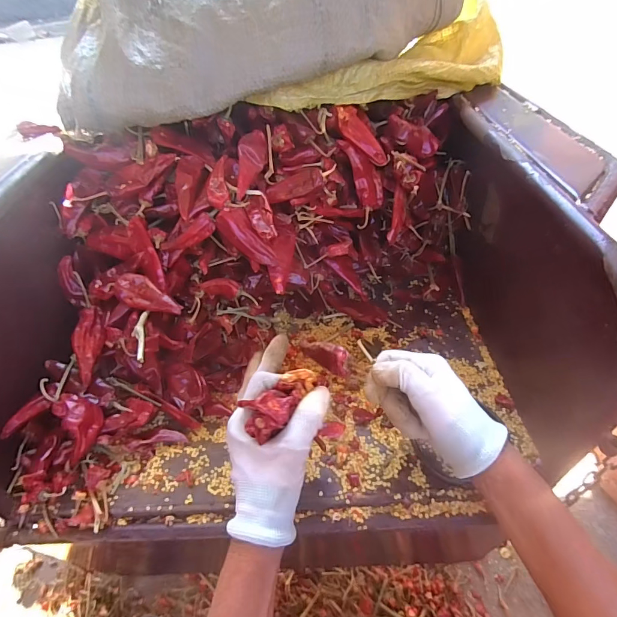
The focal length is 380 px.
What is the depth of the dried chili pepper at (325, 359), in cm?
38.4
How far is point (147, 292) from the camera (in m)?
0.426
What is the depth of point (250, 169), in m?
0.418
